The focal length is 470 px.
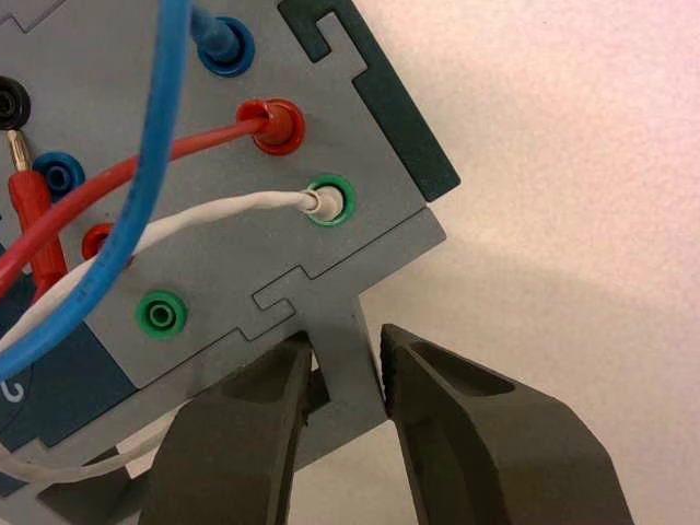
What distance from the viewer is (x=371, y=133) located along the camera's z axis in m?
0.119

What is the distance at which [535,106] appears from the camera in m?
0.158

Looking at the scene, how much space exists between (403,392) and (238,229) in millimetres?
60

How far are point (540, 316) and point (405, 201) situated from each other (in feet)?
0.274

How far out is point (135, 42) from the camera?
11.3cm

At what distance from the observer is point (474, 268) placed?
17.0 centimetres

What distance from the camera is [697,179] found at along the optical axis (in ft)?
0.542

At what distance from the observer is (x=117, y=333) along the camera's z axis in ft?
0.429

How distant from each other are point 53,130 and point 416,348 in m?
0.110

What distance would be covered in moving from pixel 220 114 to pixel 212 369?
71 millimetres

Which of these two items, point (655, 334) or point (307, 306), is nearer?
point (307, 306)

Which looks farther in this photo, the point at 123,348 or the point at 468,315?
the point at 468,315

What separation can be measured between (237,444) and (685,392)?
18.2 cm

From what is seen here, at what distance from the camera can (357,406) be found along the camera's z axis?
0.444 feet

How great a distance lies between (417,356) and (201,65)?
0.089 meters

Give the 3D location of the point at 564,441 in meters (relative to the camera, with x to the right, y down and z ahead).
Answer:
(0.034, 0.028, 0.075)

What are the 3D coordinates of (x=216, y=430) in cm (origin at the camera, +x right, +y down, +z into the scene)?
(-2.2, 2.7, 7.4)

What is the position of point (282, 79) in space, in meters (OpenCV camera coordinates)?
(-0.017, -0.046, 0.116)

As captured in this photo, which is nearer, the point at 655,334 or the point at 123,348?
the point at 123,348

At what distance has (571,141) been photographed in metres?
0.162

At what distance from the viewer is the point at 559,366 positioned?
0.586 ft
